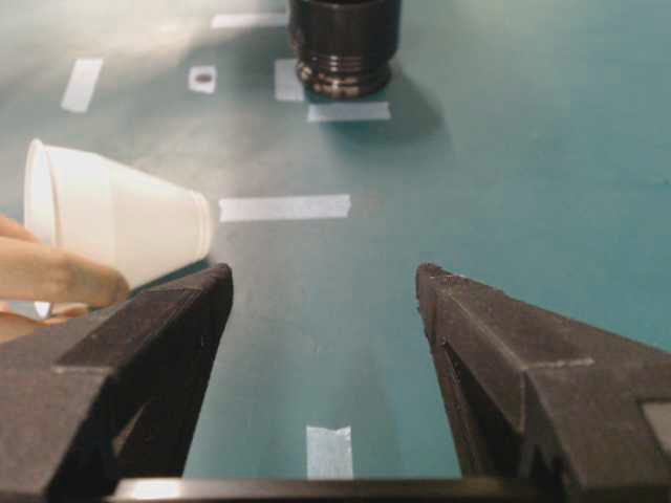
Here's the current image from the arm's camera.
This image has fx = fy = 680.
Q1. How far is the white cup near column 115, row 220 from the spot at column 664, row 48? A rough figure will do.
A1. Estimated: 16 inches.

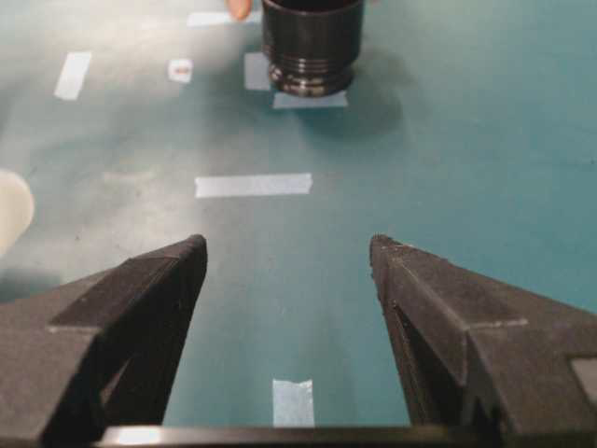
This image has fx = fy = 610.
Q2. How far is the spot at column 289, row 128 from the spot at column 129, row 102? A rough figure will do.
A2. Estimated: 5 inches.

